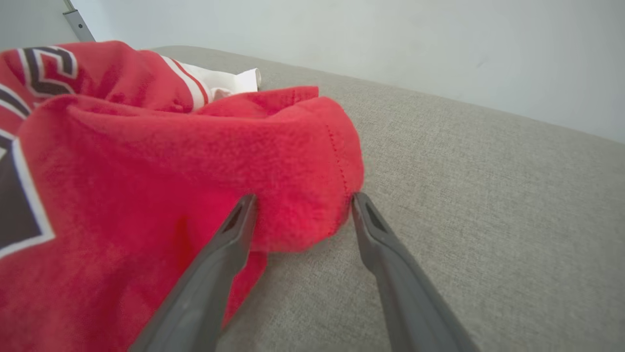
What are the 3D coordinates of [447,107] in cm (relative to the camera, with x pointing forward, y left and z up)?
(21.0, -11.8, 7.7)

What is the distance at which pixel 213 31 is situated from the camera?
0.55 metres

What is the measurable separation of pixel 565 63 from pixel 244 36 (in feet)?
1.84

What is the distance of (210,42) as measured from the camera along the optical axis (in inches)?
22.63

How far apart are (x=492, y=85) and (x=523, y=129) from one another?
22.8 centimetres

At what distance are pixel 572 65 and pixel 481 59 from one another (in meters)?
0.11

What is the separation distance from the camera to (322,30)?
1.409 feet

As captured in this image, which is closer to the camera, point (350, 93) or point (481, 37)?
point (350, 93)

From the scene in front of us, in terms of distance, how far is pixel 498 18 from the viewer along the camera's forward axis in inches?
11.88

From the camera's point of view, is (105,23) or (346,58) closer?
(346,58)

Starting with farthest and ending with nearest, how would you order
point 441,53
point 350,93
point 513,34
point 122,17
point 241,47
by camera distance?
point 122,17 > point 241,47 > point 441,53 > point 513,34 > point 350,93

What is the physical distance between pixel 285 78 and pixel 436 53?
0.26m

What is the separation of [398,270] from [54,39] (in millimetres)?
1165

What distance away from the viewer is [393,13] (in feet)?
1.18

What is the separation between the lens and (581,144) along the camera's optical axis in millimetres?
171

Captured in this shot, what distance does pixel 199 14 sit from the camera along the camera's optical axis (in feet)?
1.77

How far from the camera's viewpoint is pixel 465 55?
13.64 inches

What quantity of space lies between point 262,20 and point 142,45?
49.1 cm

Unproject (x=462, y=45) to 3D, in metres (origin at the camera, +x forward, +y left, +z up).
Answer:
(0.341, -0.217, 0.219)

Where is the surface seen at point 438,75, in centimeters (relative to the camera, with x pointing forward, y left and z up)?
(38.1, -20.2, 19.3)

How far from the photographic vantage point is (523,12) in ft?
0.94

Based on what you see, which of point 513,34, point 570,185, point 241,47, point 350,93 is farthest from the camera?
point 241,47

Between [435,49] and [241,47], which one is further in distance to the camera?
[241,47]
